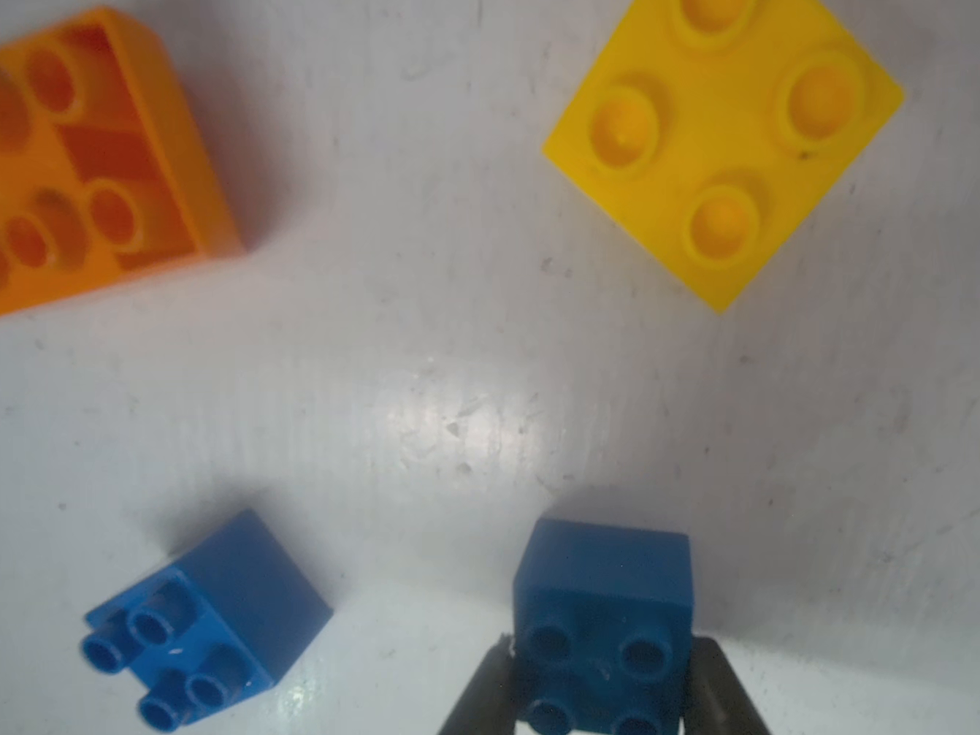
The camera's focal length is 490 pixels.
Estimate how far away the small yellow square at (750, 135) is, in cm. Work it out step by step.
Actual size ≈ 3.2 cm
Edge pixels: (621, 22), (822, 197)
Apparent size = √((822 - 621)² + (197 - 22)²) = 267 px
Depth = focal length · actual size / apparent size = 490 · 3.2 / 267 = 5.9 cm
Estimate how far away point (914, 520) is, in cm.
8.6
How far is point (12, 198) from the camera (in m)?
0.072
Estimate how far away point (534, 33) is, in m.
0.071
